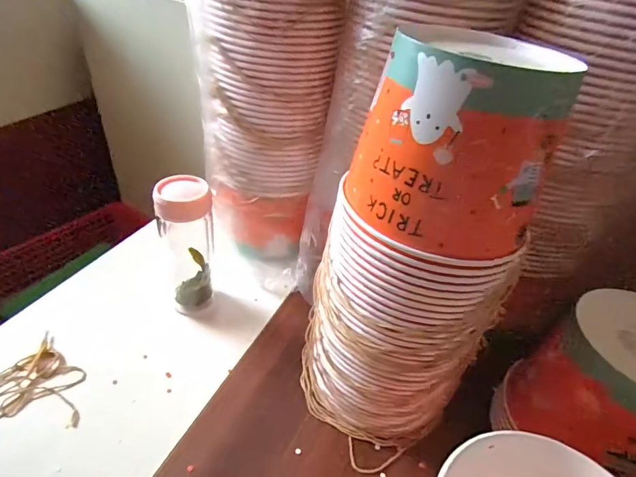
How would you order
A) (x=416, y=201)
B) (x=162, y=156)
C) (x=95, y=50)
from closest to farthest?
(x=416, y=201)
(x=95, y=50)
(x=162, y=156)

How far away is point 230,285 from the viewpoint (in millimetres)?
588

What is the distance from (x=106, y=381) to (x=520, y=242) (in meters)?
0.451

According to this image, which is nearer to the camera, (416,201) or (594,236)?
(416,201)

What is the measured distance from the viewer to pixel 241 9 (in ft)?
1.450

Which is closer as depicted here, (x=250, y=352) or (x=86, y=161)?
(x=250, y=352)

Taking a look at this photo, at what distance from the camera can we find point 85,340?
1.670ft

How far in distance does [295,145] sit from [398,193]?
0.858 feet

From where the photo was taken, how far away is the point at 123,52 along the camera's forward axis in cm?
101.9

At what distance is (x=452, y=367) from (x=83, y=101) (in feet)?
3.343

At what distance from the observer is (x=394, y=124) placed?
28.8cm

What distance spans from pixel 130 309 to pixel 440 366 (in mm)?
407

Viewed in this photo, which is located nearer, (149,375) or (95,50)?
(149,375)

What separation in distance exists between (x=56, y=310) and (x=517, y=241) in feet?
1.794

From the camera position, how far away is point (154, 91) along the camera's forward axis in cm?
111.9

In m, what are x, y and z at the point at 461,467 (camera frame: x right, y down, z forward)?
(0.105, 0.167, 0.301)

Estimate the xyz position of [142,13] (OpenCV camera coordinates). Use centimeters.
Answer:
(-42.8, -55.1, 100.9)

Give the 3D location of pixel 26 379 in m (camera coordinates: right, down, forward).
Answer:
(-0.322, 0.156, 0.456)

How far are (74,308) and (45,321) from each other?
35 mm

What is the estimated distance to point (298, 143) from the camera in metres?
0.529

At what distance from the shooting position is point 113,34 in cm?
98.3

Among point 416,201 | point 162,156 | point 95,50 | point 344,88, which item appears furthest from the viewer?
point 162,156

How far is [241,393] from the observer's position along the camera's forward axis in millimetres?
476
